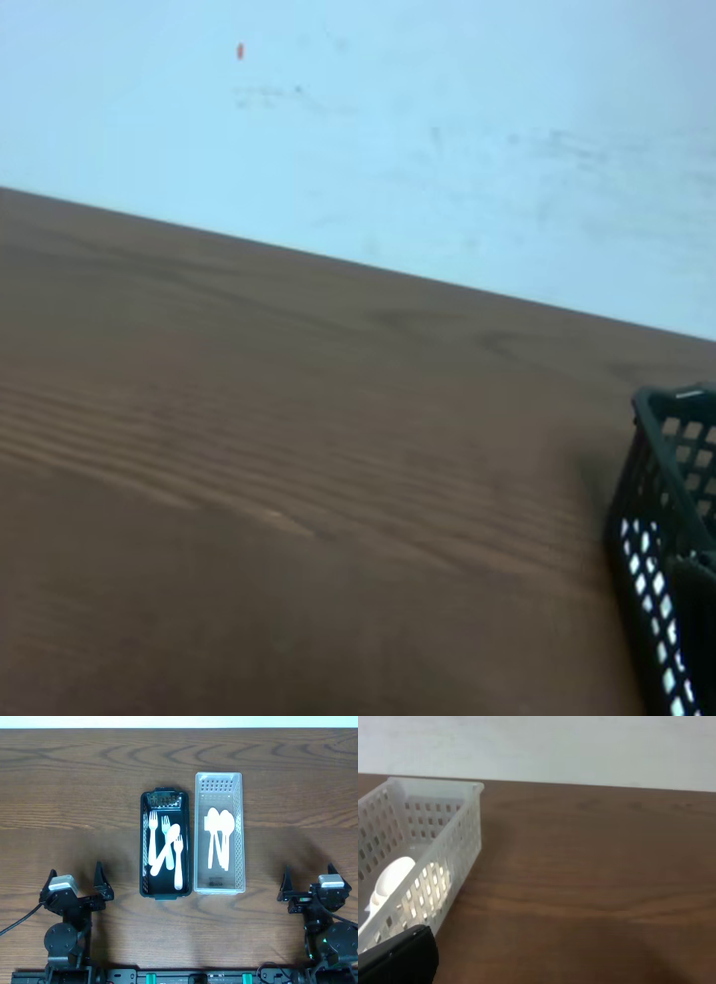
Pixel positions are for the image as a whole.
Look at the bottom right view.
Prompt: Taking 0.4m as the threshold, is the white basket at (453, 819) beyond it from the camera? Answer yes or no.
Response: No.

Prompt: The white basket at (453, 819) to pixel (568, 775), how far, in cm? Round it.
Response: 32

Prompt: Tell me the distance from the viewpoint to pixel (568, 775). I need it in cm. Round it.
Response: 58

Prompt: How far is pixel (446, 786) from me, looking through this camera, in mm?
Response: 390

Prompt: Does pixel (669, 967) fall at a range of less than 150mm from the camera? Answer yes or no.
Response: No.

